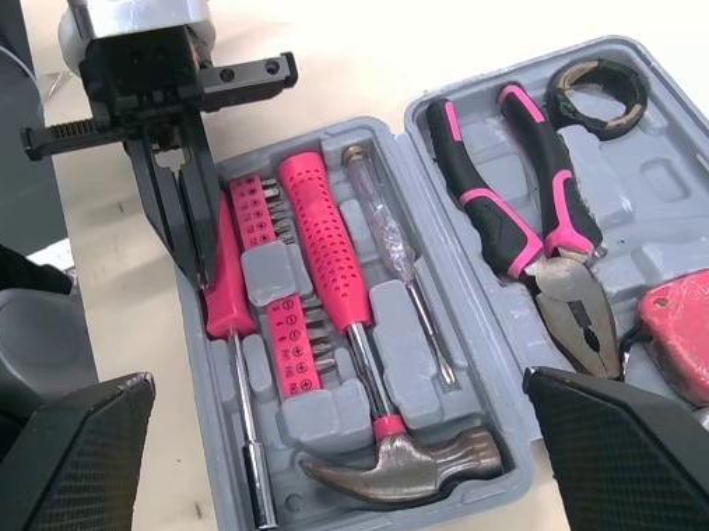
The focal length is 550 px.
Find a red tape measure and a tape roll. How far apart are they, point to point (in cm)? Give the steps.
Red tape measure: pixel (688, 327), depth: about 20.4 cm
Tape roll: pixel (599, 70), depth: about 27.3 cm
Offset across the image: about 13.0 cm
Depth offset = 27.3 - 20.4 = 6.9 cm
Straight-line distance = sqrt(offset across the image^2 + depth offset^2) = sqrt(13.0^2 + 6.9^2) = 14.7 cm
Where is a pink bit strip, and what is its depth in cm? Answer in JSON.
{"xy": [284, 302], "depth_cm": 24.6}
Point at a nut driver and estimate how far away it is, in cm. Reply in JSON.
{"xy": [223, 287], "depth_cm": 24.8}
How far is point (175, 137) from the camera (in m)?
0.24
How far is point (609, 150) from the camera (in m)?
0.26
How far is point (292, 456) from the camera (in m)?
0.22
